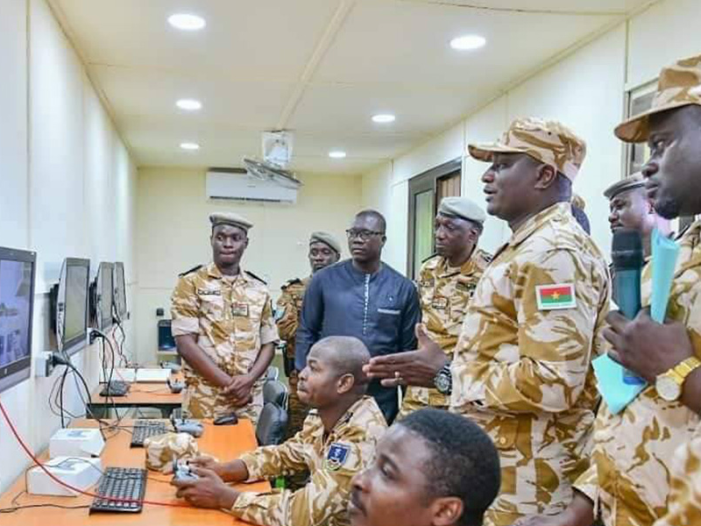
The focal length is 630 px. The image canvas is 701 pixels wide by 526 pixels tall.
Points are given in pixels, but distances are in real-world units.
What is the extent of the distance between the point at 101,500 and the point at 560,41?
9.43 ft

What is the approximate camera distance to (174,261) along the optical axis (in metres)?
7.69

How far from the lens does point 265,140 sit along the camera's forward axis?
17.8 ft

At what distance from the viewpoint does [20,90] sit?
2.19 meters

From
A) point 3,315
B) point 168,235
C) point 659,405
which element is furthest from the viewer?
point 168,235

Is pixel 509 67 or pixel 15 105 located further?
pixel 509 67

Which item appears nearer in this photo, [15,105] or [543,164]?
[543,164]

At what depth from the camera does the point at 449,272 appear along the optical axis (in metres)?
3.17

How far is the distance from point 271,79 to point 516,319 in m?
2.77

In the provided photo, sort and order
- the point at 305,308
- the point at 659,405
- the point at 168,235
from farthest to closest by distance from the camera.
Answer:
the point at 168,235 > the point at 305,308 > the point at 659,405

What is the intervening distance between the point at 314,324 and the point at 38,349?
1329mm

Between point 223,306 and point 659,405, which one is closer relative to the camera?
point 659,405

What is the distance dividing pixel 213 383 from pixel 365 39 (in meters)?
1.89

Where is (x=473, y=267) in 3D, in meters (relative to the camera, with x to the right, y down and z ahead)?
(0.60, 0.02, 3.14)

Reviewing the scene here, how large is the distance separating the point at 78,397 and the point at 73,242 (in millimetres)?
817

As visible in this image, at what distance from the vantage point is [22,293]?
71.2 inches

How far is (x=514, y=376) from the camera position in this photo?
1471 millimetres

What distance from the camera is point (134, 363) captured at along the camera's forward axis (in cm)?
604

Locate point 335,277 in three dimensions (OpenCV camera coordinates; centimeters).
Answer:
(-8, 7, 324)

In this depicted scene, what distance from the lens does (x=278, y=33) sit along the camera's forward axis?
10.1ft

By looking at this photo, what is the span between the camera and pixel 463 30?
9.96 ft

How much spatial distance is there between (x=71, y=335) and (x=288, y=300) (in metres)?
2.18

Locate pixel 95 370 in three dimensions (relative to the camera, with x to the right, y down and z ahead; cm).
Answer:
(-164, 69, 399)
